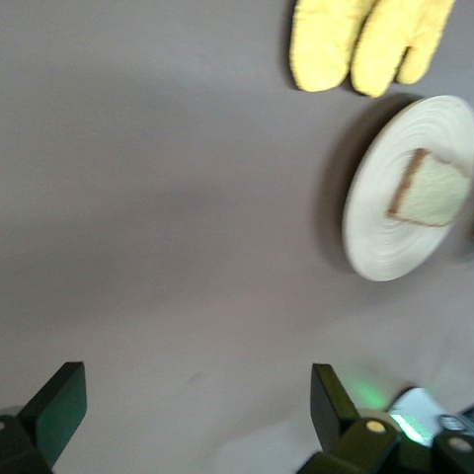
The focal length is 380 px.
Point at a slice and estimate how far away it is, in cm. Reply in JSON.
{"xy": [429, 199], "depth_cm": 62.9}
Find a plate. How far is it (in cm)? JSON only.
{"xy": [384, 247], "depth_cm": 64.1}
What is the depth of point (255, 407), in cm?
66.8
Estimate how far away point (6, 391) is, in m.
0.41
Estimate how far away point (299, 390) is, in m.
0.72
